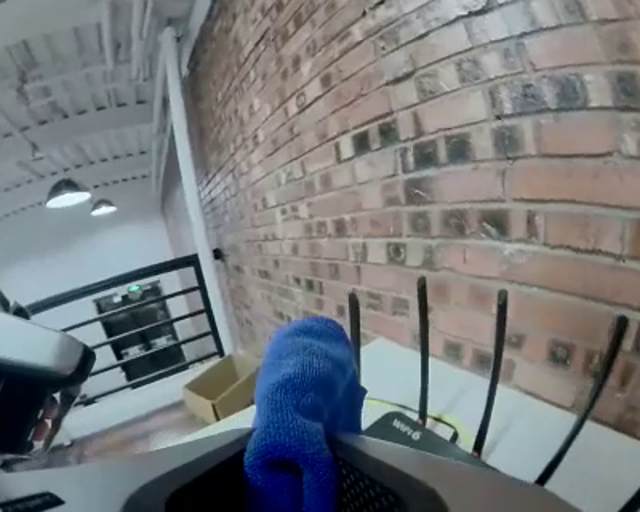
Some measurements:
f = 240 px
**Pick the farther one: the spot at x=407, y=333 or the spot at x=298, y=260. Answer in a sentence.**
Of the two, the spot at x=407, y=333 and the spot at x=298, y=260, the farther is the spot at x=298, y=260.

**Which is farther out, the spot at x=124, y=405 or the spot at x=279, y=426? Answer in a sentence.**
Between the spot at x=124, y=405 and the spot at x=279, y=426, the one lying at greater depth is the spot at x=124, y=405.

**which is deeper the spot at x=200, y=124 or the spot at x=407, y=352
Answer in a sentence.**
Of the spot at x=200, y=124 and the spot at x=407, y=352, the more distant from the viewpoint is the spot at x=200, y=124.

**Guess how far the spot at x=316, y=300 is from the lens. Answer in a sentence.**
In camera coordinates, the spot at x=316, y=300 has a depth of 81.8 cm.

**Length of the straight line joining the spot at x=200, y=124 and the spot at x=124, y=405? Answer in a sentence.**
The 3D distance between the spot at x=200, y=124 and the spot at x=124, y=405 comes to 205.1 cm.

